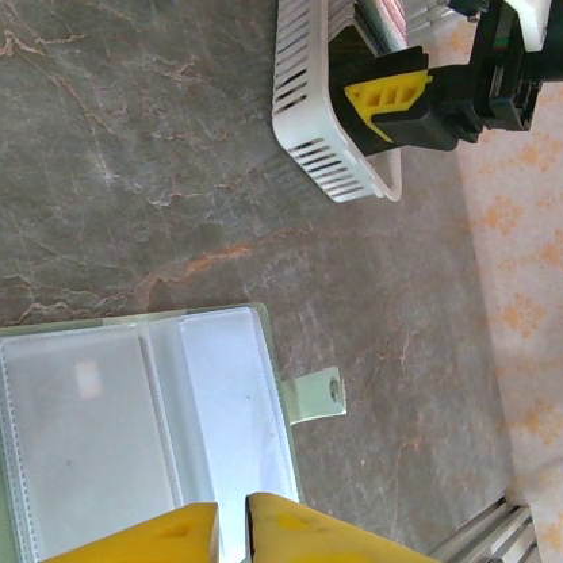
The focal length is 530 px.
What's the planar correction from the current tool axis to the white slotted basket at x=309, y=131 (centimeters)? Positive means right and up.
(4.0, 4.1)
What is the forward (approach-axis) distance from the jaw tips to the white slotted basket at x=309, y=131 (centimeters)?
24.2
